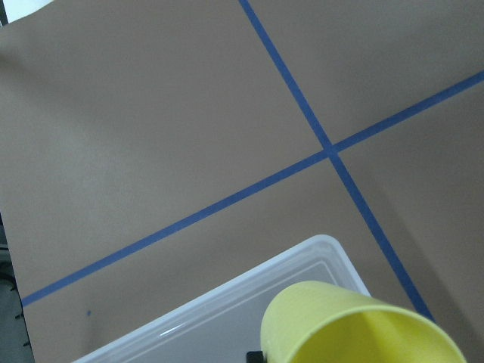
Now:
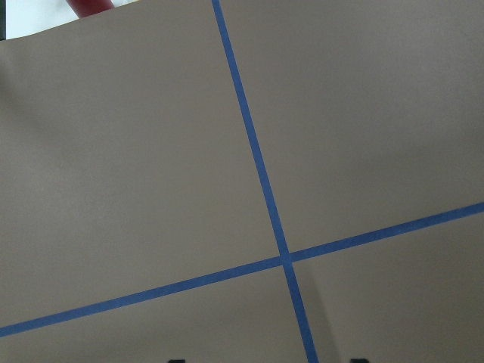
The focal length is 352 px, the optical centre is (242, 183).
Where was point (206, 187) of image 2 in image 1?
[237, 105]
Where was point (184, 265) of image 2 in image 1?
[233, 181]
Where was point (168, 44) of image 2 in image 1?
out of view
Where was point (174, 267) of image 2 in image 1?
[224, 185]
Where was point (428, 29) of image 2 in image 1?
out of view
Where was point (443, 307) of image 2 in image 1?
out of view
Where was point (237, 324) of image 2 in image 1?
[296, 220]
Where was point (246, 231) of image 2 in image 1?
[285, 135]
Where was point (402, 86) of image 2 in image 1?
out of view
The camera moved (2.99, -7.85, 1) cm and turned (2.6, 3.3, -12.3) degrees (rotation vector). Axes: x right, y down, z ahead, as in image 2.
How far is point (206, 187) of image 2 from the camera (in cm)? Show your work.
In image 1: (237, 105)
Lens distortion: small
Corrected for the turn = (237, 105) rotated by (-2.6, -3.3, 12.3) degrees = (232, 120)
Shift in y = 120 - 187 = -67 px
Pixels from centre = 120 - 183 = -63 px
Depth = (focal length · move down - pixels from centre · move ahead) / shift = (352 · (-7.85) - (-63) · 1) / (-67) = (-2763.2 - (-63)) / (-67) = -2700.2 / (-67) = 40.3 cm
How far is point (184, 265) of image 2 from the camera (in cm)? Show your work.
In image 1: (233, 181)
Lens distortion: small
Corrected for the turn = (233, 181) rotated by (-2.6, -3.3, 12.3) degrees = (212, 193)
Shift in y = 193 - 265 = -72 px
Pixels from centre = 193 - 183 = 10 px
Depth = (focal length · move down - pixels from centre · move ahead) / shift = (352 · (-7.85) - 10 · 1) / (-72) = (-2763.2 - 10) / (-72) = -2773.2 / (-72) = 38.5 cm
